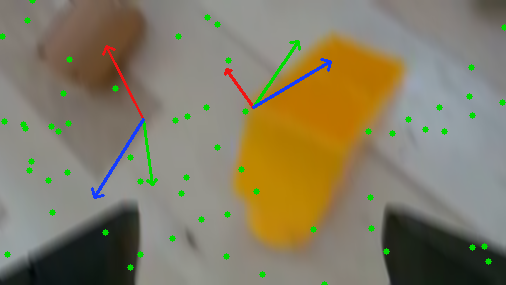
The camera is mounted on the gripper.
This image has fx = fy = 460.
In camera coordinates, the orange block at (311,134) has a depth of 13.8 centimeters.
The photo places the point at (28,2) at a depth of 23.2 centimeters.
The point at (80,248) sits 7.8 centimeters from the camera.
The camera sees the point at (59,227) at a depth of 20.4 centimeters.
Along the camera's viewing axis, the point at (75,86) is 21.5 centimeters out.
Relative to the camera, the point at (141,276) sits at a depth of 19.1 centimeters.
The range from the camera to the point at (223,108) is 19.6 centimeters.
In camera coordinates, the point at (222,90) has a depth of 19.7 centimeters.
